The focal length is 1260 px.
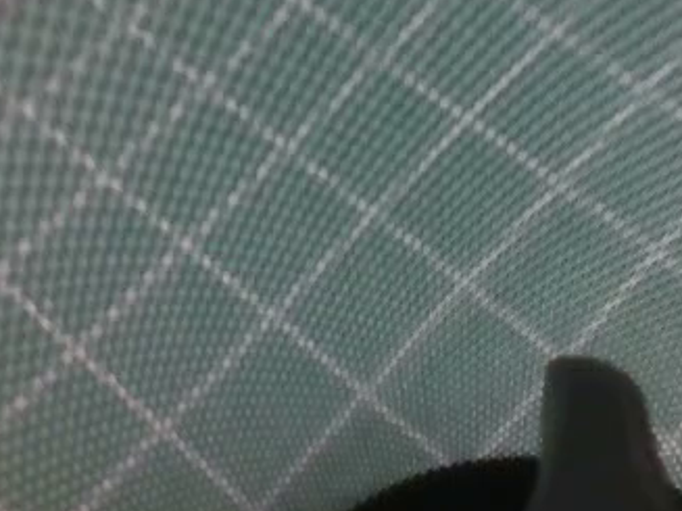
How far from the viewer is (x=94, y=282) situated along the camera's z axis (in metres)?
0.409

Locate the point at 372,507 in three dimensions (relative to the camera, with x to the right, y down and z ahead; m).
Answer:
(0.009, 0.070, 0.352)

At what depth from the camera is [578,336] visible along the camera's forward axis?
38.1 centimetres

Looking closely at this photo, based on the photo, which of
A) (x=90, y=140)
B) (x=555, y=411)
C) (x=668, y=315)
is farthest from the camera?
(x=90, y=140)

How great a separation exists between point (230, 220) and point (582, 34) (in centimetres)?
13.7

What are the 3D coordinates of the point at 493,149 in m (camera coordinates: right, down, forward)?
(0.050, -0.035, 0.413)

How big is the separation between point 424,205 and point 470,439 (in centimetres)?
7.9

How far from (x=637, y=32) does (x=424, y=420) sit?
0.156m

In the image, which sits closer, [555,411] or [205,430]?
[555,411]

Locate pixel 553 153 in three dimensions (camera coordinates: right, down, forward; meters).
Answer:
(0.070, -0.034, 0.409)

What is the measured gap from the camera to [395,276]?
0.397 metres

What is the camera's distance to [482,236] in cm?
39.9

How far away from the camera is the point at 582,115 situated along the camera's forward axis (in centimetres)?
41.4

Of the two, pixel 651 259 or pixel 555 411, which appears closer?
pixel 555 411

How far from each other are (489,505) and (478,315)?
6.5 cm

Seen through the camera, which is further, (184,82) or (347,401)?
(184,82)

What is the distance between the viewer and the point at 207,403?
0.386 metres

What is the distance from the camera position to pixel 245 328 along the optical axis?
395mm

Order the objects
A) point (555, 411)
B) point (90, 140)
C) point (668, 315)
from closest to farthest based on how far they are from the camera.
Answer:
1. point (555, 411)
2. point (668, 315)
3. point (90, 140)

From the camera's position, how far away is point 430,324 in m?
0.389

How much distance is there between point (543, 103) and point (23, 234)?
0.583 ft

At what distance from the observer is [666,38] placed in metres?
0.424

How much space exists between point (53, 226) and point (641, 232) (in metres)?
0.191
